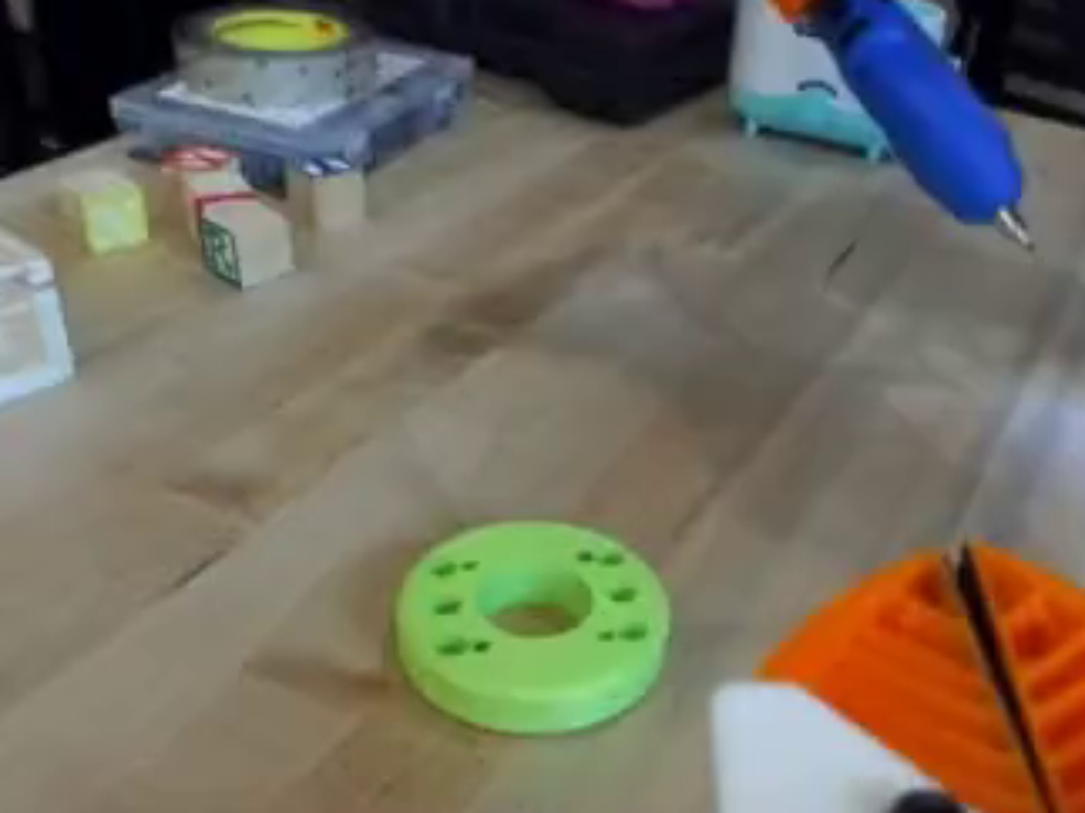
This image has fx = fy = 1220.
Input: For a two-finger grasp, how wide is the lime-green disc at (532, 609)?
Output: About 8.5cm, judging by the image.
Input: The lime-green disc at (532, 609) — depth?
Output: It's roughly 41.7cm from the lens.
